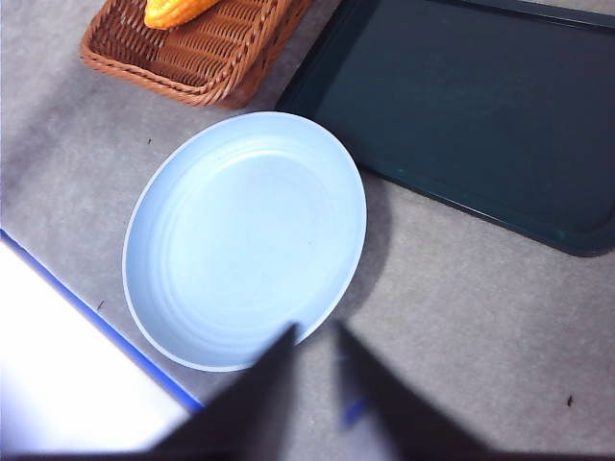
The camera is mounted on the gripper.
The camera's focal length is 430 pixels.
With the corn and the tray at <477, 105> compared, the object at the greater distance from the fingertips is the corn.
The gripper lines up with the blue plate at <246, 232> by moving to the left.
the on-screen vertical direction for getting the tray at <477, 105> to the blue plate at <246, 232> is down
